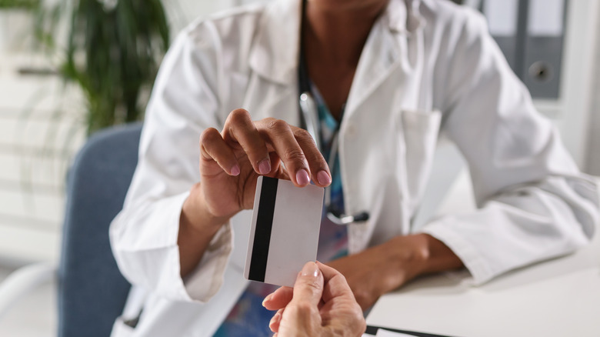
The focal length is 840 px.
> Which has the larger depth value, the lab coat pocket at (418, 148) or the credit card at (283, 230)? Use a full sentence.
From the camera's viewpoint, the farther of the lab coat pocket at (418, 148) and the credit card at (283, 230) is the lab coat pocket.
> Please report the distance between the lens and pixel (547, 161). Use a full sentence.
The range from the camera to pixel (547, 161) is 117.8 cm.
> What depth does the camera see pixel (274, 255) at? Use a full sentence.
Judging by eye, pixel (274, 255) is 67.7 cm from the camera.
